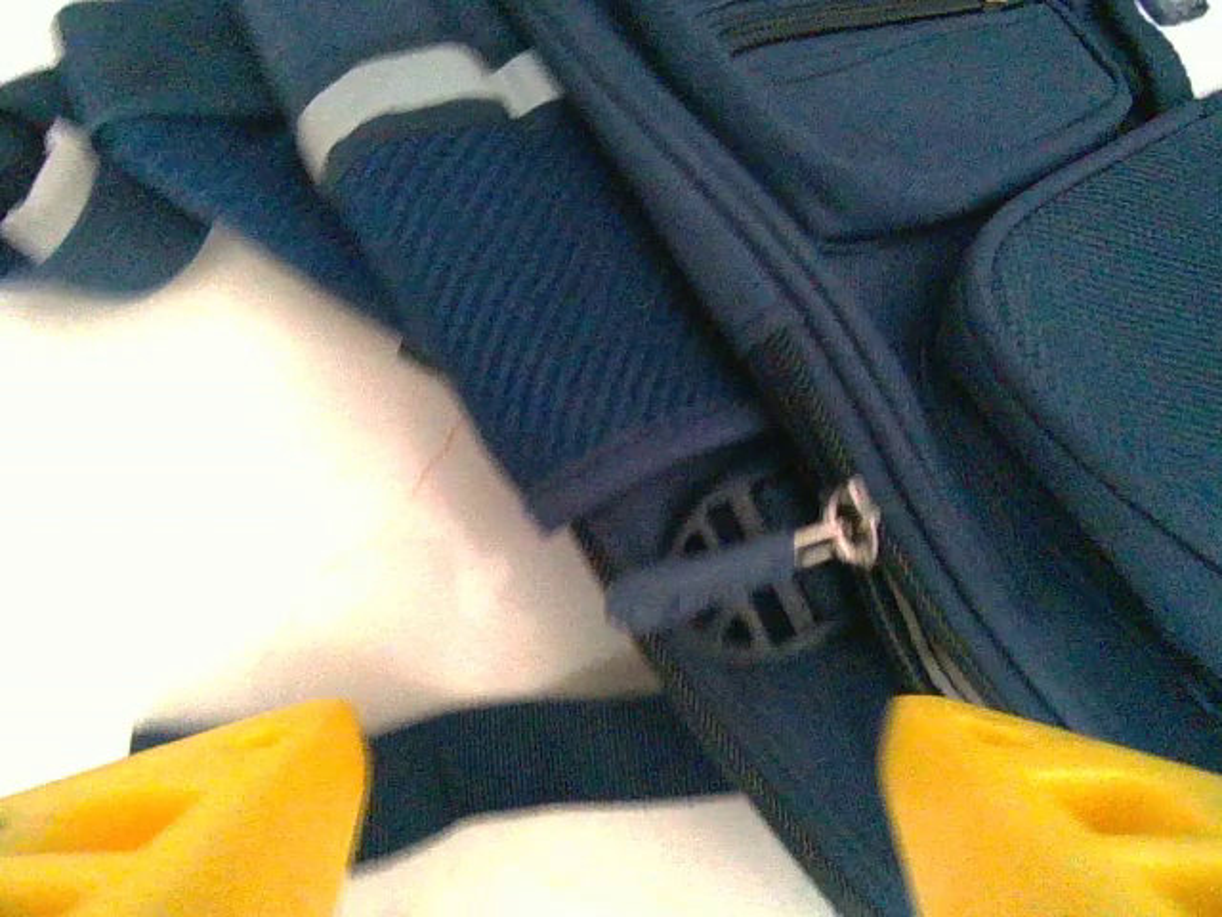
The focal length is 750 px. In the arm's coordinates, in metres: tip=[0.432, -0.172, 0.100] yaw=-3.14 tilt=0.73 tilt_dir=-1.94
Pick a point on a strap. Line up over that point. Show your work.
Strap: at (516, 765)
Where the gripper would land: (518, 690)
Error right in the image ≈ 0.000 m
Error up in the image ≈ -0.016 m
Image right, in the arm's axes = (cos(yaw), sin(yaw)) = (cos(-3.14), sin(-3.14)) = (-1.000, -0.002)
Image up, in the arm's axes = (-sin(yaw), cos(yaw)) = (0.002, -1.000)
Move = error right × image right + error up × image up = 0.000 × (-1.000, -0.002) + (-0.016) × (0.002, -1.000) = (0.000, 0.016) m
New position = tip + move = (0.432, -0.172) + (0.000, 0.016) = (0.432, -0.156) m
Distance to move = √(0.000² + 0.016²) = 0.016 m
Lined up to begin with (within 0.02 m)? 0.016 < 0.02, so yes
